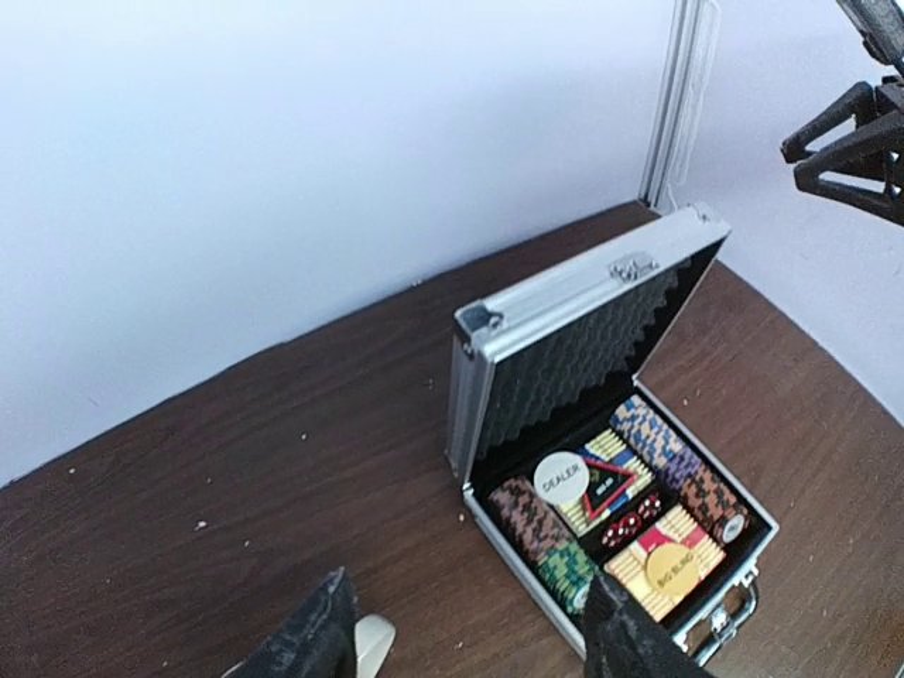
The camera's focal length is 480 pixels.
[request] how much left or right till im lined up with the curved metal handle
Give it in cm. Leave out the unit. Use signs: + is left.
[reply] -20.9
[request] What forward distance along the tool axis separates the fingertips from the curved metal handle (cm)? Leave out the unit.
[reply] 12.5
